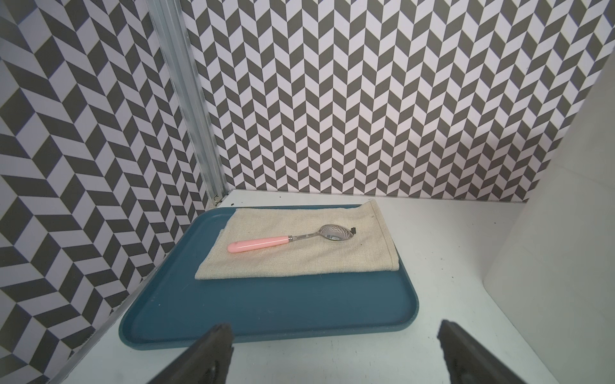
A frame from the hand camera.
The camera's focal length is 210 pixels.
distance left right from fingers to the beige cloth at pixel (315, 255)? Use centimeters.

Left 1.3 cm.

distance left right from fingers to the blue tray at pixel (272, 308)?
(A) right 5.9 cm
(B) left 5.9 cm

B

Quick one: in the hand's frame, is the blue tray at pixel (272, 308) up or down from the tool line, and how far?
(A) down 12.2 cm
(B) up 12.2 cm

A

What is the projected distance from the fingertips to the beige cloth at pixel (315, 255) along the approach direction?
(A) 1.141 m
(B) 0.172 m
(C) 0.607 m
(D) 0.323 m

B

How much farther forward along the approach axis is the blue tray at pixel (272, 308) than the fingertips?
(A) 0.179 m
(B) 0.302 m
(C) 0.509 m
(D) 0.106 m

D

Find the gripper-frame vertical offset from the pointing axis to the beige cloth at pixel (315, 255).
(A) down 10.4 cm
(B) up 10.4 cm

A

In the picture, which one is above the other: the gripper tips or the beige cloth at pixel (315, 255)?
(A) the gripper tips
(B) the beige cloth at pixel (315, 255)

B

